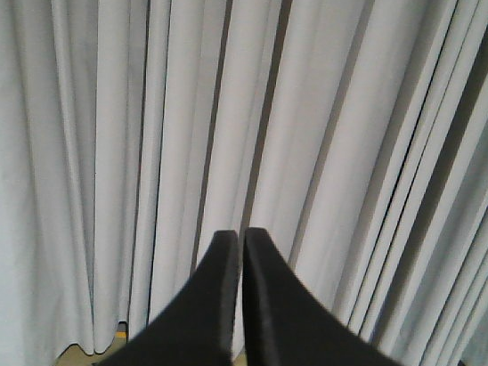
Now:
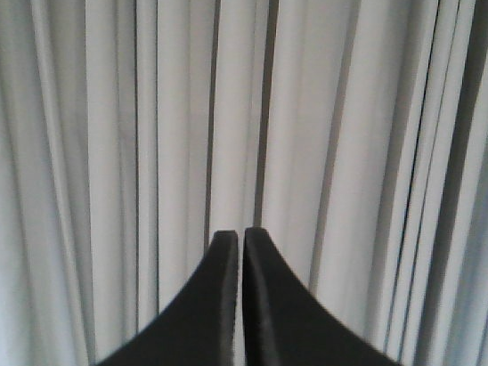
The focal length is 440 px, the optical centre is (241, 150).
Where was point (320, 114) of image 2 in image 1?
[329, 72]
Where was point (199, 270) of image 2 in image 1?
on the gripper
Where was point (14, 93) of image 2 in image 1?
[25, 20]
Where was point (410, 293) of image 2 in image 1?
[389, 249]
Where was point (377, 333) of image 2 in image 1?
[353, 281]
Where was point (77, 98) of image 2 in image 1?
[88, 31]
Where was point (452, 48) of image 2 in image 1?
[473, 20]
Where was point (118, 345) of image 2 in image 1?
[114, 267]
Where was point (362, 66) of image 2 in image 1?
[379, 29]
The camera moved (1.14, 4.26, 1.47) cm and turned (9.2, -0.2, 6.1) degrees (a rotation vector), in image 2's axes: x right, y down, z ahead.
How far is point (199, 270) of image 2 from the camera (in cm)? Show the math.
Same point in image 1: it moves with the camera, so can't triangulate
Depth by eye ≈ 8.9 cm
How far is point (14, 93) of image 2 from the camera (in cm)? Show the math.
Same point in image 1: (25, 20)
Lens distortion: small
With the camera's turn undone = (25, 20) rotated by (-9.2, 0.2, -6.1) degrees = (25, 117)
Parallax in y = 117 − 93 = 24 px
Pixels from centre = 117 − 150 = -33 px
Depth = (focal length × move down − pixels from centre × move ahead) ÷ parallax = (440 × 4.26 − (-33) × 1.47) ÷ 24 = (1874.4 − (-48.51)) ÷ 24 = 1922.91 ÷ 24 = 80.1 cm
